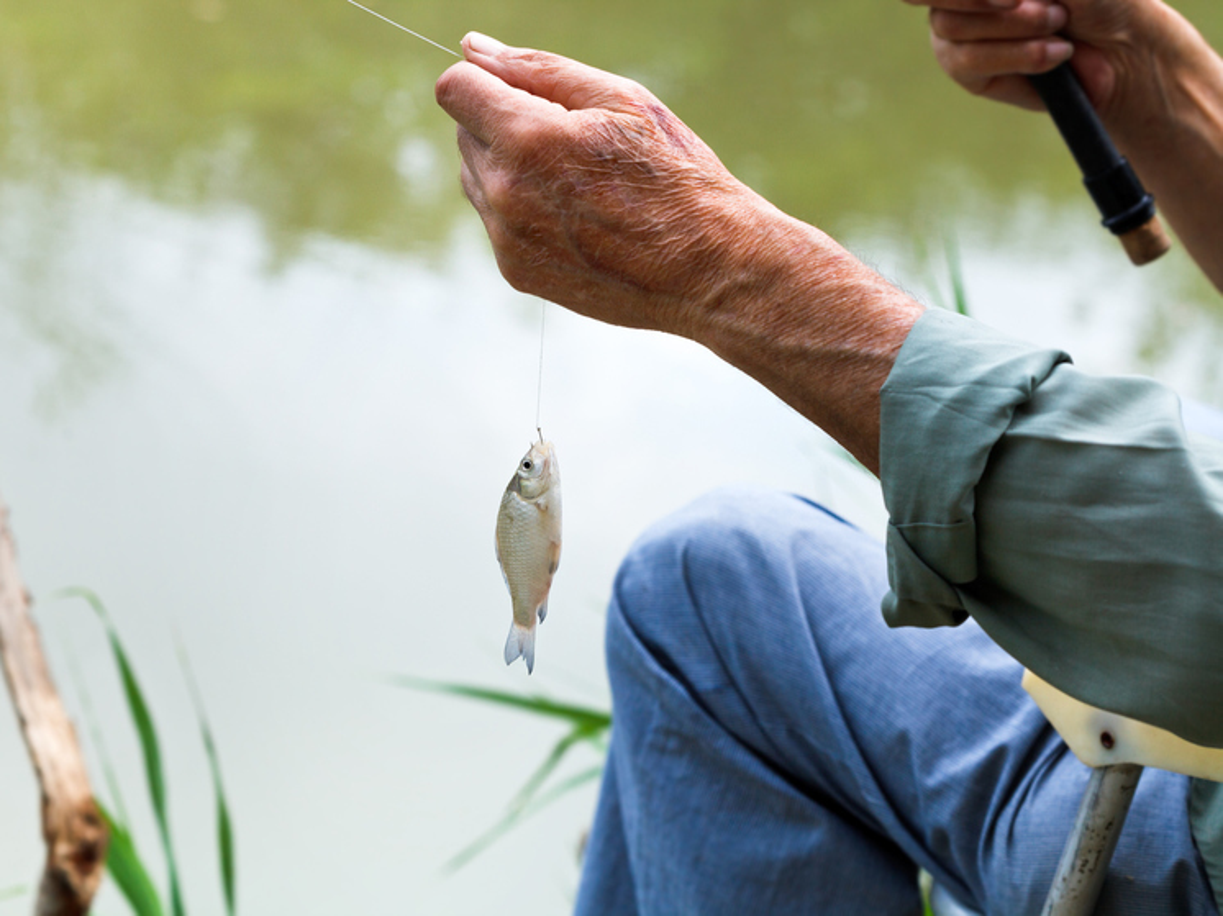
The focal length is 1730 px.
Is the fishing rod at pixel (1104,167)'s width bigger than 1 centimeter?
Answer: Yes.
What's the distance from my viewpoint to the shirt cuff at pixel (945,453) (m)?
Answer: 0.60 meters.
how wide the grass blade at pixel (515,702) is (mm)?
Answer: 9 millimeters.
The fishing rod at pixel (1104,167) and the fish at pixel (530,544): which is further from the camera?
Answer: The fishing rod.
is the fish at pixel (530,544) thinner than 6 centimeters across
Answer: Yes.
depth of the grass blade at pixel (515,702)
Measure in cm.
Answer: 106 centimeters.
